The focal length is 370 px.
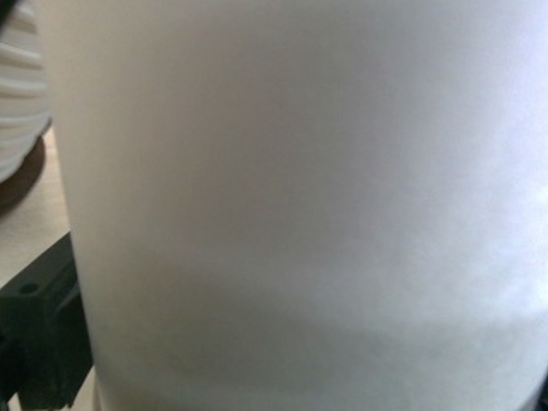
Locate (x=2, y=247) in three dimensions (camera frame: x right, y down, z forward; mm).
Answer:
(-113, 17, 147)

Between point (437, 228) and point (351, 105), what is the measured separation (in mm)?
19

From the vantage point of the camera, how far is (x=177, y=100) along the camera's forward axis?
0.144 feet

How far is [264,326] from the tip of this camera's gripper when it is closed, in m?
0.062

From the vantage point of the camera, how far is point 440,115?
4.2 centimetres

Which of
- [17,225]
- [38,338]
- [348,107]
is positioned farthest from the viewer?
[17,225]

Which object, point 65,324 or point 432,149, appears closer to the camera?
point 432,149

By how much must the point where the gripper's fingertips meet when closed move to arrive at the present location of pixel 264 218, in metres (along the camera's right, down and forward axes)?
(-0.004, -0.006, -0.067)

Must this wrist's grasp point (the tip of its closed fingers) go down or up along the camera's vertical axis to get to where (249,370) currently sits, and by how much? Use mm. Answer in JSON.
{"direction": "down", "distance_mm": 17}

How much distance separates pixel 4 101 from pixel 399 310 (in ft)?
0.429

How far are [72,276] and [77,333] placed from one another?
1.1 cm

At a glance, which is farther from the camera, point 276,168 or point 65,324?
point 65,324

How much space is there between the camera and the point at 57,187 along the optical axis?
18.7 centimetres

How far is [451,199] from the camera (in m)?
0.046

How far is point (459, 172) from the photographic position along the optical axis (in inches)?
1.77

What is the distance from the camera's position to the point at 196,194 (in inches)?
1.86

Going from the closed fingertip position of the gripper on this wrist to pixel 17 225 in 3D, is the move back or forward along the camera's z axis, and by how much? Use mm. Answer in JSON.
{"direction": "forward", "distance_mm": 44}

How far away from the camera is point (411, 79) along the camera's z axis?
4.1cm

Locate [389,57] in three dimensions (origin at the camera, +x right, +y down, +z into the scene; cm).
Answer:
(1.2, -1.6, 4.0)

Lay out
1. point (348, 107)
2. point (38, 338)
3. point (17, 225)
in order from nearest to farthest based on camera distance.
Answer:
point (348, 107), point (38, 338), point (17, 225)

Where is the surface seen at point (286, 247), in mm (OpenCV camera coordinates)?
(2, 5, 48)

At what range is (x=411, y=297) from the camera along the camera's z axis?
51mm

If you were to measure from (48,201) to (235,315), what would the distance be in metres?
0.166

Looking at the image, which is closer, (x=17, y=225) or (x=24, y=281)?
(x=24, y=281)

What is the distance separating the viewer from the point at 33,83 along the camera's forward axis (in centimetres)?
11.5

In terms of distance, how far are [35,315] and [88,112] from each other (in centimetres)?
4.1
